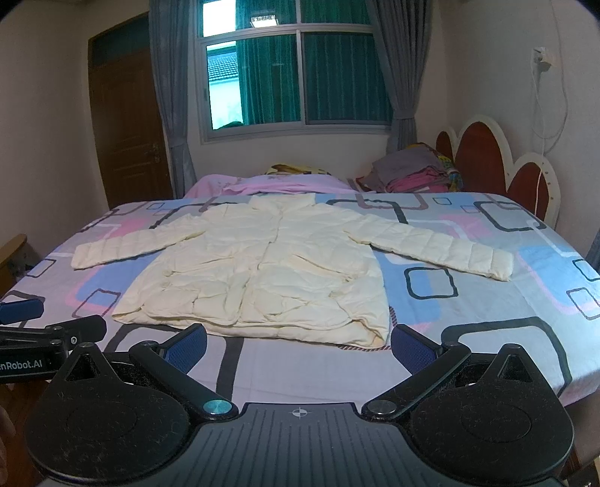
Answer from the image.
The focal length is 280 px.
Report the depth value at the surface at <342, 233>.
approx. 70.4 cm
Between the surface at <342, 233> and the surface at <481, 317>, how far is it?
approx. 39.7 cm
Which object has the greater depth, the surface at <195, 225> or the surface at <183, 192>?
the surface at <183, 192>
